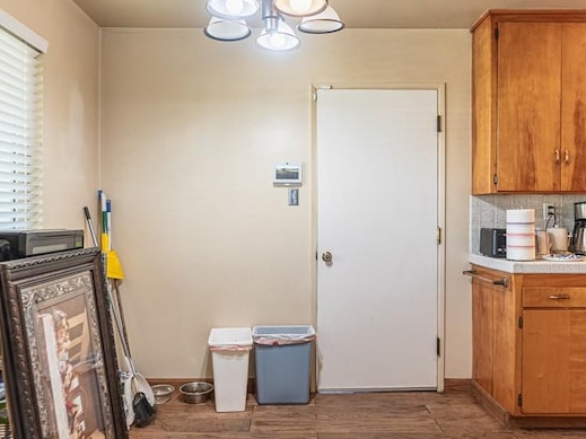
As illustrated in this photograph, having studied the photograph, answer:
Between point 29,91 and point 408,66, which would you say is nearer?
point 29,91

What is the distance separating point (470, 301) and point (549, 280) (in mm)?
708

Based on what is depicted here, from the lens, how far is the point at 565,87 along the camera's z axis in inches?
116

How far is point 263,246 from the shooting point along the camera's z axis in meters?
3.30

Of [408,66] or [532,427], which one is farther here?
[408,66]

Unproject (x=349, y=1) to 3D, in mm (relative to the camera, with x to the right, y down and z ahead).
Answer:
(340, -1312, 2846)

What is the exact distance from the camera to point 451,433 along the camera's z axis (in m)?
2.68

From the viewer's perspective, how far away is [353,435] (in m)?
2.66

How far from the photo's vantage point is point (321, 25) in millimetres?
2010

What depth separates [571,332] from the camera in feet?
8.77

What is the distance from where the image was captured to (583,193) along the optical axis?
3.09 metres

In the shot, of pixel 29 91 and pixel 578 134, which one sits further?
pixel 578 134

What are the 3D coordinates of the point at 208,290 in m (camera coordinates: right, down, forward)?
(-0.59, 0.49, 3.30)

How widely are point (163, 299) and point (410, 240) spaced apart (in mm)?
1757

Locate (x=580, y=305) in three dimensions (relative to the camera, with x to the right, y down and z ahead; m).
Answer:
(1.63, 0.49, 2.67)

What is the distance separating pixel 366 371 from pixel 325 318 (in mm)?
462

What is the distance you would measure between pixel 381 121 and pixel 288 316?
4.90 ft

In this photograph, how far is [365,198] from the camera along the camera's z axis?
3262 mm

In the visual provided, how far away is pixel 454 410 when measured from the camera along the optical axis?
3.00 meters

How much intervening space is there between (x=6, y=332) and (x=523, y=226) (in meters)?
2.62

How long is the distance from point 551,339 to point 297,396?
5.13 ft
